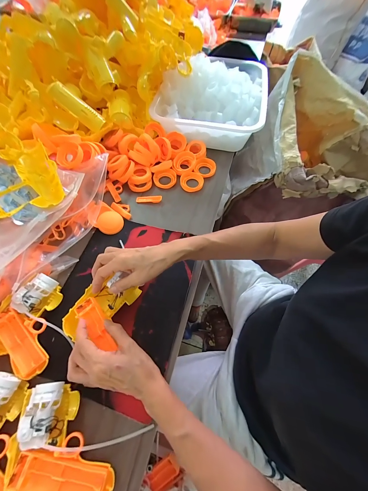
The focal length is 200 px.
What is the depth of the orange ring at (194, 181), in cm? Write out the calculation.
Edges: (179, 182), (204, 182)
Physical span ≈ 6.2 cm
Span in the image = 204 − 179 = 25 px
Distance = focal length × physical span ÷ span in the image = 200 × 6.2 ÷ 25 = 49.6 cm
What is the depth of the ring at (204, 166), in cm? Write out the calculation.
Edges: (193, 169), (216, 169)
Physical span ≈ 6.0 cm
Span in the image = 216 − 193 = 23 px
Distance = focal length × physical span ÷ span in the image = 200 × 6.0 ÷ 23 = 52.2 cm
